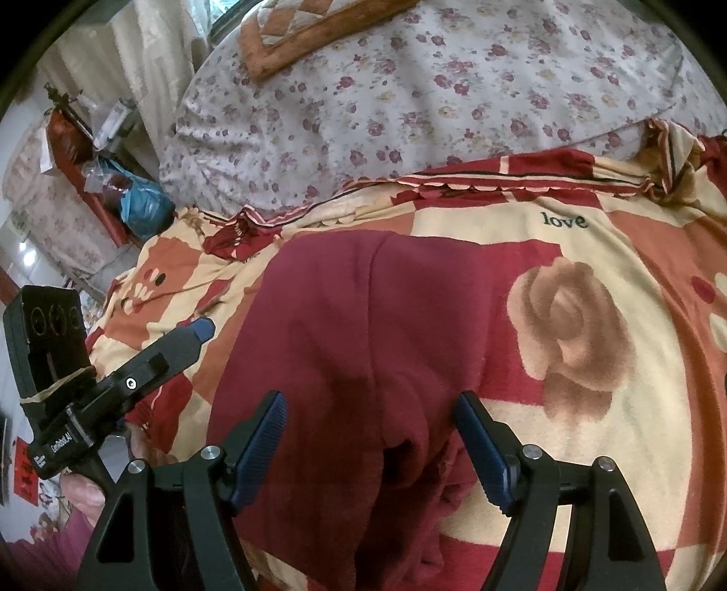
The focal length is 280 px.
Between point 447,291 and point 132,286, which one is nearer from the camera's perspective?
point 447,291

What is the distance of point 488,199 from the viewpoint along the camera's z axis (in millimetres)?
316

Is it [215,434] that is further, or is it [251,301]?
[251,301]

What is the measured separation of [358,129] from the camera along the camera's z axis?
1.241 feet

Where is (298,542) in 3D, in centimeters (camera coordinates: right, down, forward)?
(-3.3, 10.7, 10.3)

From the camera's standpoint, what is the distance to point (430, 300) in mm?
160

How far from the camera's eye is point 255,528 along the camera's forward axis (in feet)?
0.37

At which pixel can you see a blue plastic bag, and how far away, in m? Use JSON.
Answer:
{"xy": [145, 204], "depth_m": 0.758}

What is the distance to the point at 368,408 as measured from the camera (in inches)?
5.00

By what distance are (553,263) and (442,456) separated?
0.632ft

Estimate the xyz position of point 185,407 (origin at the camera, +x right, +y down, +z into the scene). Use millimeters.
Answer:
(-236, 111, 300)

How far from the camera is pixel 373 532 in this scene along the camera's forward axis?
0.357 feet

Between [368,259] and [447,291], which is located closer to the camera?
[447,291]

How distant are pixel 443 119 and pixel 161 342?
42.3 cm

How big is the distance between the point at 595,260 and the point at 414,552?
26.2 cm

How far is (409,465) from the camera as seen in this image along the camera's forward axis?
108 mm

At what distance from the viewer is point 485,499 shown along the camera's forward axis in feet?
0.41

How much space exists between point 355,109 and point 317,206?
0.610 ft
